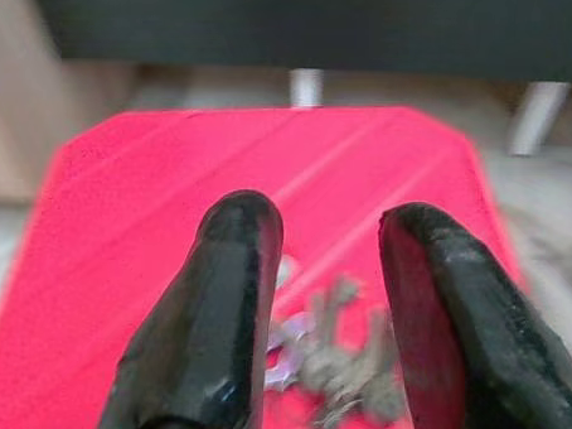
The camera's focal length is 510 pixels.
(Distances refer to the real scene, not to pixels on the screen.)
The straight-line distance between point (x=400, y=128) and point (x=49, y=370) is 0.248 m.
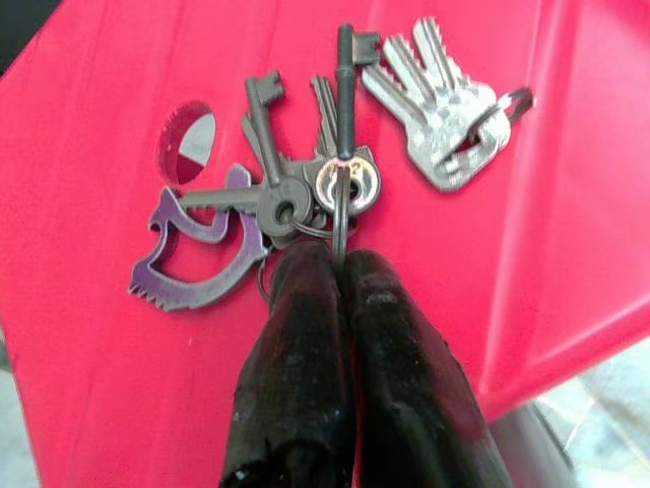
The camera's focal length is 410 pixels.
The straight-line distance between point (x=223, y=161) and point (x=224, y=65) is 0.037 m.
